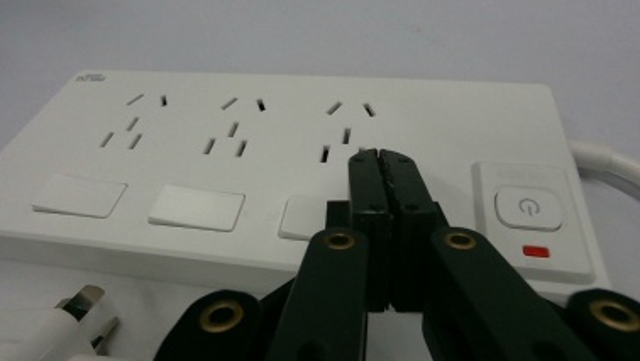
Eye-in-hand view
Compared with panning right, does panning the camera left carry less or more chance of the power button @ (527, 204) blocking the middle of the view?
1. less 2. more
1.

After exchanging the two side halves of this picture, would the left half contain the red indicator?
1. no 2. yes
2.

